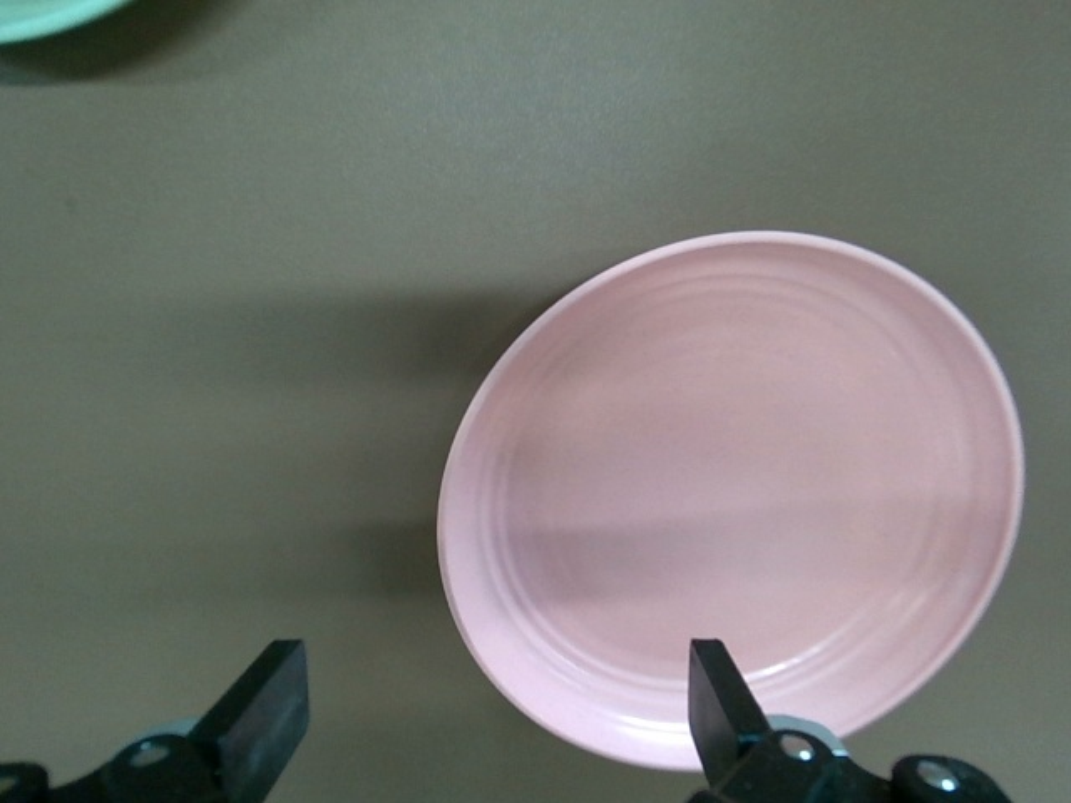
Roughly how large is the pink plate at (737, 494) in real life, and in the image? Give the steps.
True size ≈ 19.5 cm
Opposite edges: (440, 563), (1019, 429)
Size in the image = √((1019 - 440)² + (563 - 429)²) = 594 px
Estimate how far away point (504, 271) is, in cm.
21.3
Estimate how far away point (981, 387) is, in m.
0.208
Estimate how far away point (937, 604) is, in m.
0.234
